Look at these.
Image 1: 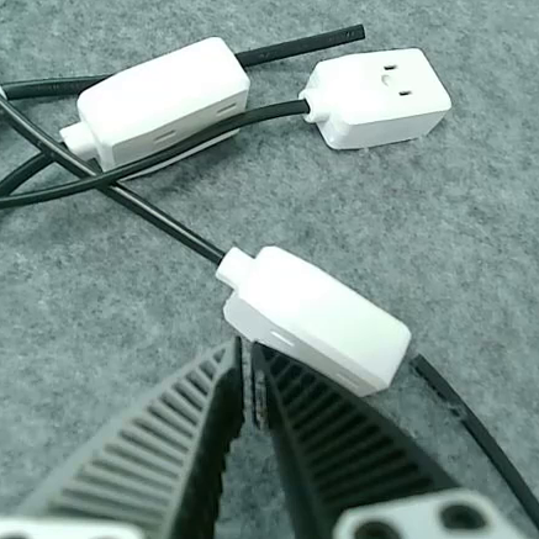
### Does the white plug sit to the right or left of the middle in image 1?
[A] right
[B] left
[A]

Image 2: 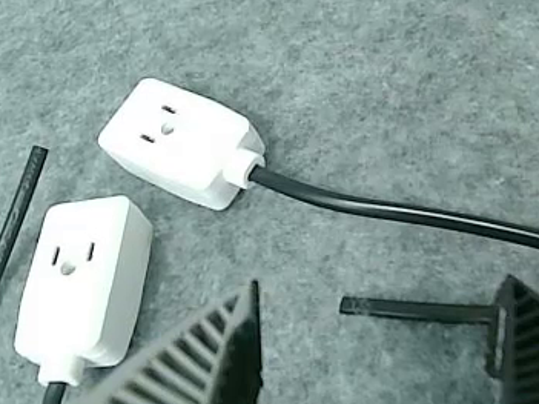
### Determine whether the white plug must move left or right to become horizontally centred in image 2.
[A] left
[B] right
[B]

